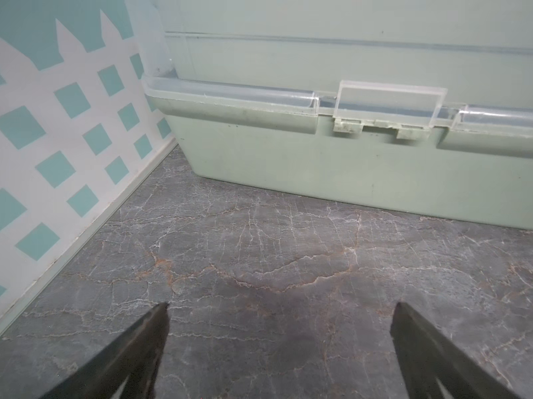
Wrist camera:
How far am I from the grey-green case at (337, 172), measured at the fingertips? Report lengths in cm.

15.0 cm

